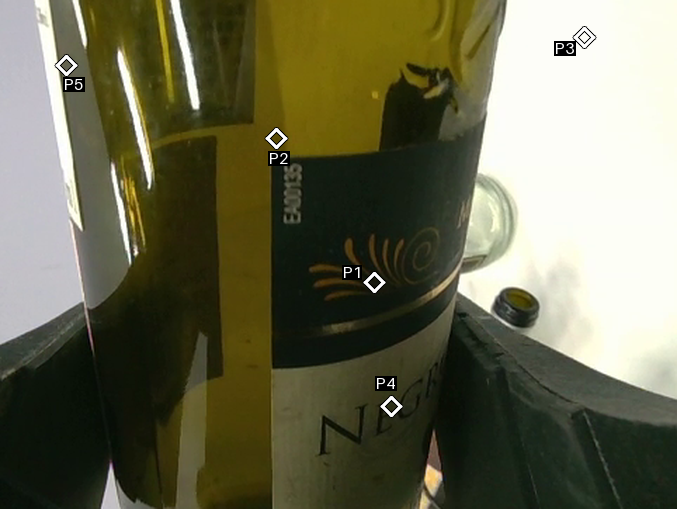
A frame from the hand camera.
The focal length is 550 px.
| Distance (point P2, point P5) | 31 millimetres |
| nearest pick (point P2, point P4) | Point P2 |
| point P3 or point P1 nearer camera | Point P1 |
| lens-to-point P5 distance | 72 millimetres |
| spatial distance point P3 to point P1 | 343 millimetres |
